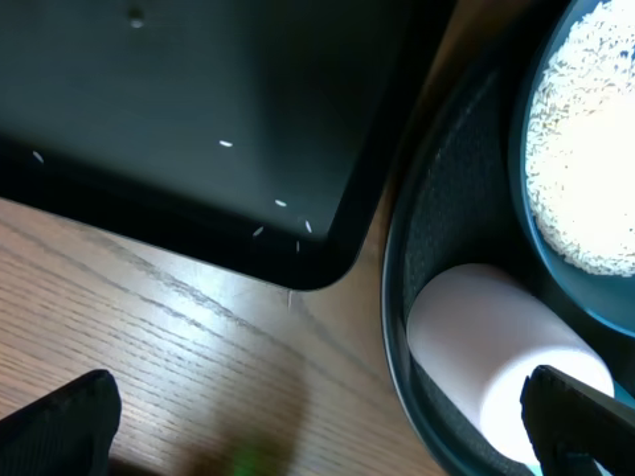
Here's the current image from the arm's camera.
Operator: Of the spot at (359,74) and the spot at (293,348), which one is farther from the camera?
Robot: The spot at (293,348).
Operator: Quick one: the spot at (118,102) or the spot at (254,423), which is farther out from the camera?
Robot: The spot at (254,423).
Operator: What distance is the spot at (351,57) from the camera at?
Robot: 21.6cm.
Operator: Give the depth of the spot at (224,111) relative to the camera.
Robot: 21.9cm.
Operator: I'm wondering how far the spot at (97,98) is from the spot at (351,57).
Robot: 12.8cm.
